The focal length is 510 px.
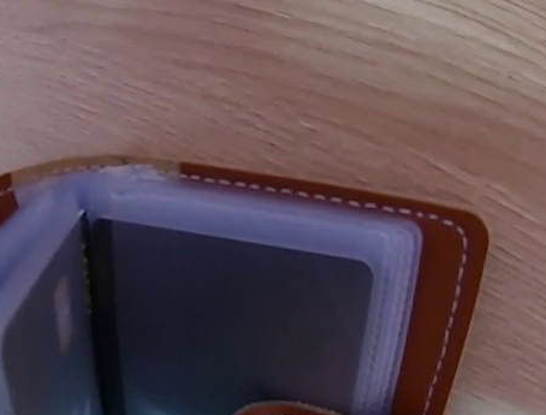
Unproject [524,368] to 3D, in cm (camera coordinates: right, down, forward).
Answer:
(4.8, 2.9, 8.3)

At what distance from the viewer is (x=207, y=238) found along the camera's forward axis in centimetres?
8.7

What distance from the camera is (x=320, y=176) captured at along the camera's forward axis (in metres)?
0.089

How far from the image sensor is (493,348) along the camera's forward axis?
0.277ft

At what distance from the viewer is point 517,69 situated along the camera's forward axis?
72 mm

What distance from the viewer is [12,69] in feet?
0.355

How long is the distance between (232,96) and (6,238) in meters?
0.047

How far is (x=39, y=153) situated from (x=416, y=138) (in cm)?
8.5

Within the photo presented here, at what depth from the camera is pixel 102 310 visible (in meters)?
0.097

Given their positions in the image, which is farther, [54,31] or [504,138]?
[54,31]

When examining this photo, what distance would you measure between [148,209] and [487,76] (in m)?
0.063

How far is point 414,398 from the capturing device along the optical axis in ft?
0.280

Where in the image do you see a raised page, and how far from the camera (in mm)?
(48, 372), 73 mm

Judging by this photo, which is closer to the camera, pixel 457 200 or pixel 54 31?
pixel 457 200

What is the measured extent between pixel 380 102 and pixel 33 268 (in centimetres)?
6.1

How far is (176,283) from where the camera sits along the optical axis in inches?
3.59

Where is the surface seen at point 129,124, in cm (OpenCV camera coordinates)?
(-2.9, -1.7, 10.0)

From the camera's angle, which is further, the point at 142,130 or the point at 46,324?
the point at 142,130
